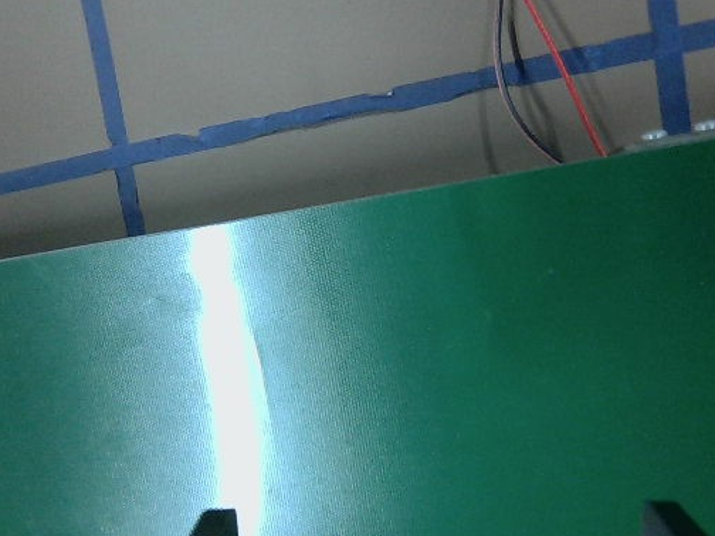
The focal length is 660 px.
Measure the straight-line distance from the surface at (x=433, y=107) to the surface at (x=378, y=333). A rough figure will do.

0.11m.

How far is the surface at (x=433, y=107) from me, looking through this camera? A rough figure will do.

0.27m.

How far does the camera sit from the surface at (x=257, y=19)? A rough figure will do.

0.29m.

farther from camera: the surface at (x=241, y=10) or the surface at (x=186, y=285)?

The surface at (x=241, y=10).

